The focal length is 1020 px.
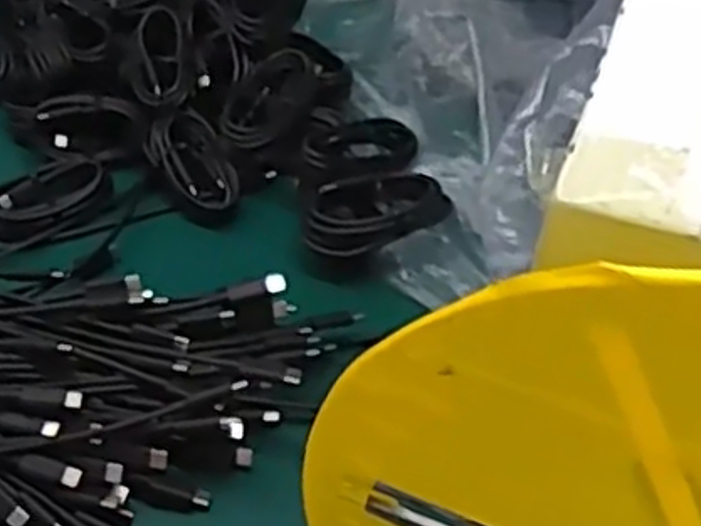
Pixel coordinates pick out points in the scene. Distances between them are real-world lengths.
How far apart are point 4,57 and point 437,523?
1.583 feet

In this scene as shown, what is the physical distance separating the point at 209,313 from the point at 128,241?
0.092 metres

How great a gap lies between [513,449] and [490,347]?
0.095ft

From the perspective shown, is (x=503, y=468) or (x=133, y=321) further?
(x=133, y=321)

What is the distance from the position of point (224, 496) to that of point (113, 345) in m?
0.084

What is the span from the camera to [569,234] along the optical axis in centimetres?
24.5

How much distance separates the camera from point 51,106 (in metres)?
0.579

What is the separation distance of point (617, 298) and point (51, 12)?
54.3 centimetres

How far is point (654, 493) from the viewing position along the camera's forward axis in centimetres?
22.6

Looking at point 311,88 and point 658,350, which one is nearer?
point 658,350

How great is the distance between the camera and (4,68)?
2.072ft

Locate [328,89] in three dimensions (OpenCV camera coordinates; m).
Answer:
(-0.015, -0.103, 0.622)

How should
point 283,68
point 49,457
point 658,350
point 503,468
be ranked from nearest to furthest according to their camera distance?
point 658,350 → point 503,468 → point 49,457 → point 283,68

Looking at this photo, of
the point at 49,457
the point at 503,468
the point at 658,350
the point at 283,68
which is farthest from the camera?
the point at 283,68

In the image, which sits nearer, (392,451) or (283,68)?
(392,451)

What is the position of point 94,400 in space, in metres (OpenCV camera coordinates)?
(-0.115, 0.063, 0.450)

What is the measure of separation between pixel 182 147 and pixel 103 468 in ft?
0.732

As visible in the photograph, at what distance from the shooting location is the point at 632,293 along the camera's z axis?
19.6 centimetres

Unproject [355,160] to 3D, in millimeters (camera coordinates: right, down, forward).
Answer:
(1, -57, 587)

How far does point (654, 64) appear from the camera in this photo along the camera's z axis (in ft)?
0.845

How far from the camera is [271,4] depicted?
0.625m

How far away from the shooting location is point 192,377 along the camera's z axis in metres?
0.451

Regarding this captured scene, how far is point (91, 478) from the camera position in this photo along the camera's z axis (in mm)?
423
